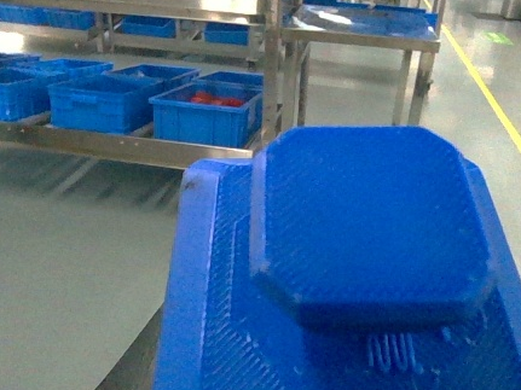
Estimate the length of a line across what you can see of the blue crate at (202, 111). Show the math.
Physical size ~ 41.2 cm
Edges: (154, 106), (260, 118)
Size in pixels = sqrt((260 - 154)**2 + (118 - 106)**2) = 107 px
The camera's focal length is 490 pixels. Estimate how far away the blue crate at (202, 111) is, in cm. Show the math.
Distance = focal length * physical size / size in pixels = 490 * 41.2 / 107 = 188.7 cm
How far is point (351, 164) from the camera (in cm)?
6.6
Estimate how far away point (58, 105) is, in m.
1.88
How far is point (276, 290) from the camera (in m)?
0.06
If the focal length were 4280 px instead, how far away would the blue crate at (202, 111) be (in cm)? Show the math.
Distance = focal length * physical size / size in pixels = 4280 * 41.2 / 107 = 1648.0 cm
